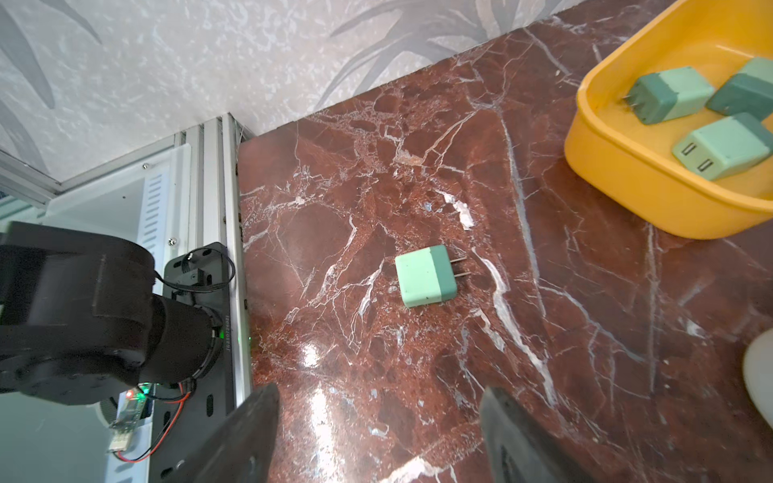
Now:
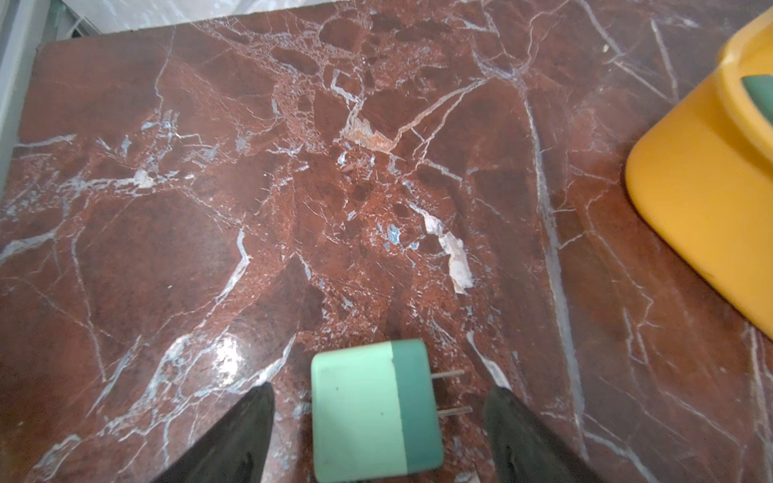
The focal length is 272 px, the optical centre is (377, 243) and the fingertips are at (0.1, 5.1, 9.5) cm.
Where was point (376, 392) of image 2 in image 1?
[424, 264]
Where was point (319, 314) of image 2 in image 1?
[394, 248]
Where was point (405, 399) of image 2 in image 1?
[437, 265]
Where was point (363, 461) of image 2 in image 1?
[421, 290]
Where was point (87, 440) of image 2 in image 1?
[301, 308]
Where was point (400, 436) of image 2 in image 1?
[436, 280]
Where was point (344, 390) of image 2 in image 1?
[410, 265]
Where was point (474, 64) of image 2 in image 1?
[467, 103]
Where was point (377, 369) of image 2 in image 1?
[423, 256]
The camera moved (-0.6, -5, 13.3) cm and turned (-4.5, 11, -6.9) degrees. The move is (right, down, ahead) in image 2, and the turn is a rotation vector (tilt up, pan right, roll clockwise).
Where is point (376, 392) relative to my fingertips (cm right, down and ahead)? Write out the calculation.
Match in image 1: (424, 264)
Lens distortion: small
Without the rotation = (424, 264) rotated by (4.5, -11, 6.9) degrees = (370, 245)
Parallax in y = 245 - 392 = -147 px
Pixels from centre = 245 - 243 = 2 px
Depth = (focal length * move down - pixels from centre * move ahead) / parallax = (272 * (-5) - 2 * 13.3) / (-147) = (-1360 - 26.6) / (-147) = -1386.6 / (-147) = 9.4 cm
Right of the camera ~ 0.0 cm
Down from the camera ~ 4.8 cm
From the fingertips = (right, down, depth) - fingertips = (0.0, 4.8, 9.4) - (0.1, 5.1, 9.5) = (-0.1, -0.3, -0.1) cm
Would closing now pinch that exact spot? yes
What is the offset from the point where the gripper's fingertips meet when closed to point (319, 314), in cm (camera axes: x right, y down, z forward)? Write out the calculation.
Match in image 1: (394, 248)
Lens distortion: small
Without the rotation = (394, 248) rotated by (4.5, -11, 6.9) degrees = (342, 225)
Parallax in y = 225 - 314 = -89 px
Pixels from centre = 225 - 243 = -18 px
Depth = (focal length * move down - pixels from centre * move ahead) / parallax = (272 * (-5) - (-18) * 13.3) / (-89) = (-1360 - (-239.4)) / (-89) = -1120.6 / (-89) = 12.6 cm
Right of the camera ~ -2.7 cm
Down from the camera ~ 3.1 cm
From the fingertips = (right, down, depth) - fingertips = (-2.7, 3.1, 12.6) - (0.1, 5.1, 9.5) = (-2.8, -2.0, 3.1) cm
Would closing now pinch that exact spot? no
